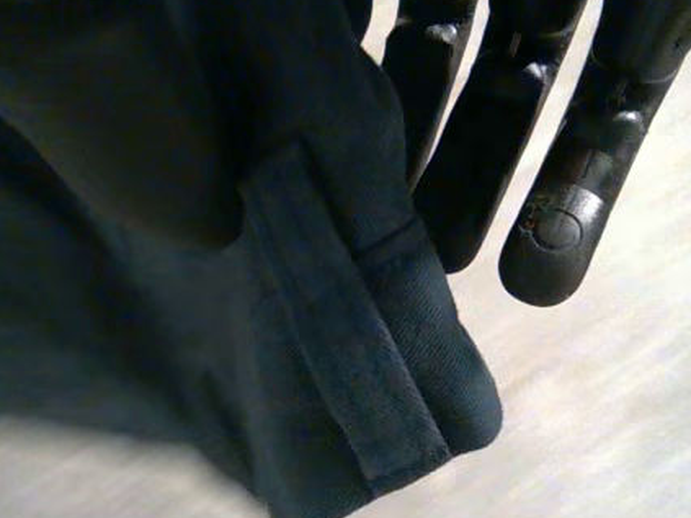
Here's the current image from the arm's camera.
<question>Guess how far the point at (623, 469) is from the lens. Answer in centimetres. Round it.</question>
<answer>61 centimetres.</answer>
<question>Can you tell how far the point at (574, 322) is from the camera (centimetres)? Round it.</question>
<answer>64 centimetres.</answer>
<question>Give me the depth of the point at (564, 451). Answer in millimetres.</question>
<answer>609 millimetres.</answer>
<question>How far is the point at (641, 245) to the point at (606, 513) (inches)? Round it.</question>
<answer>11 inches.</answer>
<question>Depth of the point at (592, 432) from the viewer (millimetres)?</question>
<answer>617 millimetres.</answer>
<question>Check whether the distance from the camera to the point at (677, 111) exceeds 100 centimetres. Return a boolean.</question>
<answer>False</answer>
